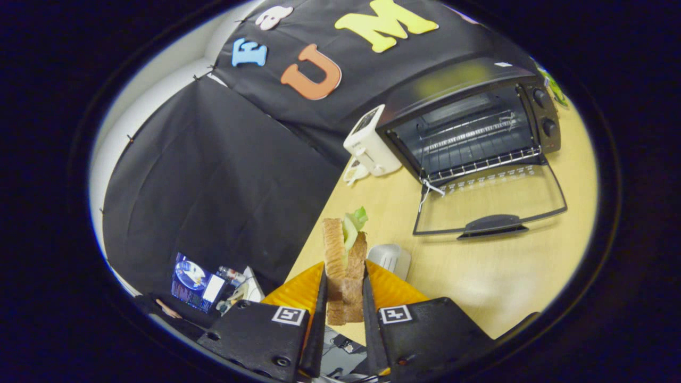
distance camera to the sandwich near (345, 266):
5in
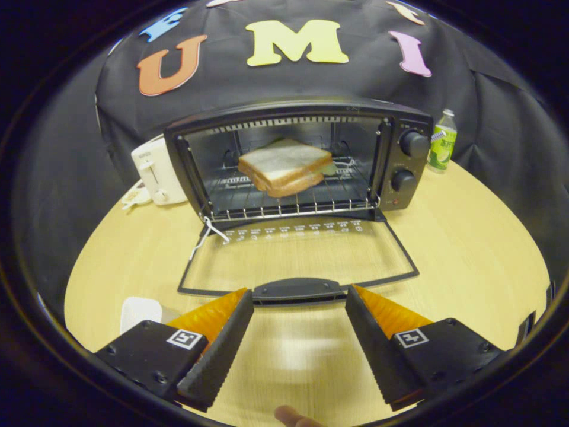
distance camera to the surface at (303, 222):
11in
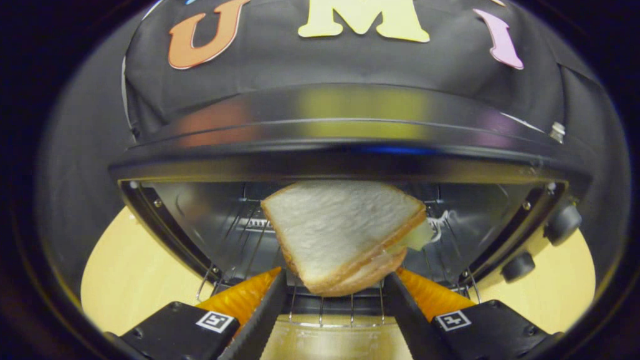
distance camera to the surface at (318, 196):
7in
